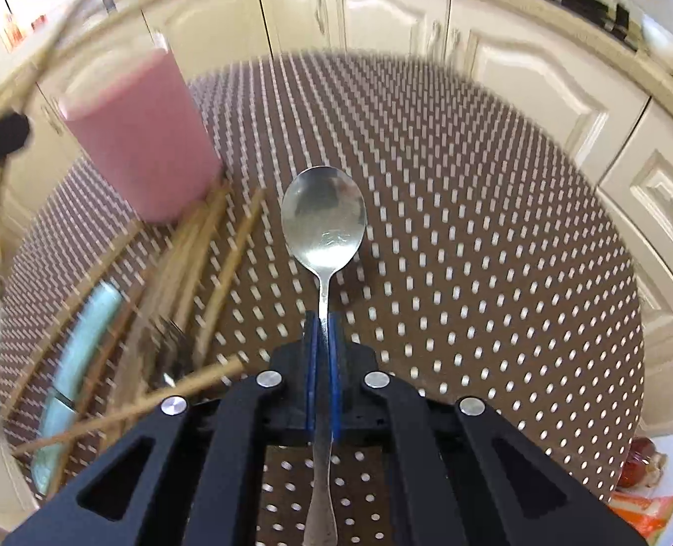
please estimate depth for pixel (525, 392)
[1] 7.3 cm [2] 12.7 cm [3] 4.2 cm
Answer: 2
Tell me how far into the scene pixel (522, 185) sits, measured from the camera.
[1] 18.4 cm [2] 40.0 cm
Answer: 1
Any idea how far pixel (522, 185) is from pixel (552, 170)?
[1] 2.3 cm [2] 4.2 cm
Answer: 2
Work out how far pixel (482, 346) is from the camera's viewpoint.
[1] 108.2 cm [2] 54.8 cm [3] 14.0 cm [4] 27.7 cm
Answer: 3
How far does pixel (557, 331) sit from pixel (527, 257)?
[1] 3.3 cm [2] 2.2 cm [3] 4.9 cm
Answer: 3
